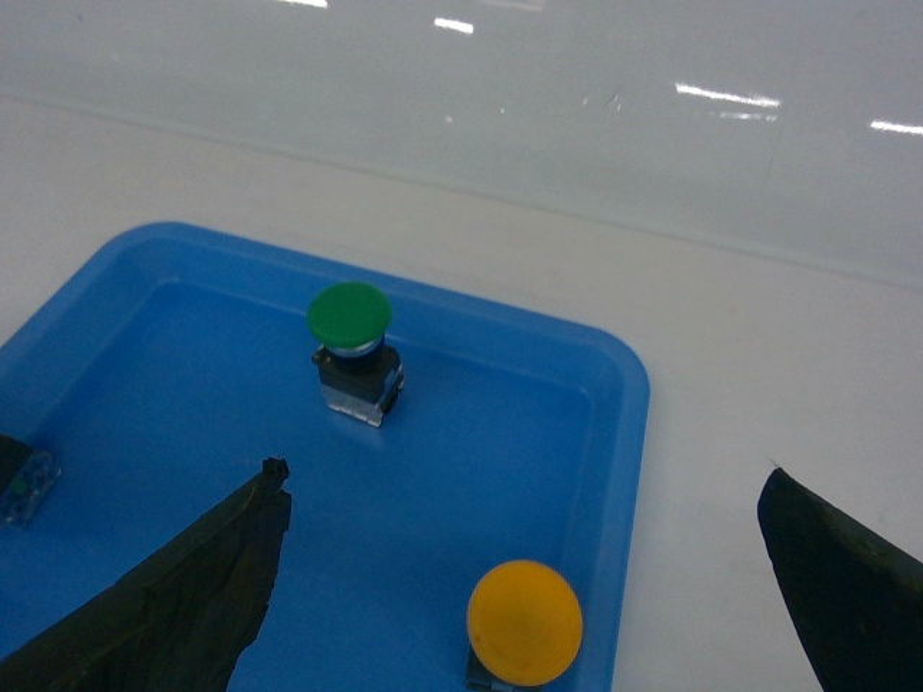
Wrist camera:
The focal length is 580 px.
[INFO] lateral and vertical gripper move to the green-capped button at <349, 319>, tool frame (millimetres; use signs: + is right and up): (-70, -51)
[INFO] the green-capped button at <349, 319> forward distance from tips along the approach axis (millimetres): 166
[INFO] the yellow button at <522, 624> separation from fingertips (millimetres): 117
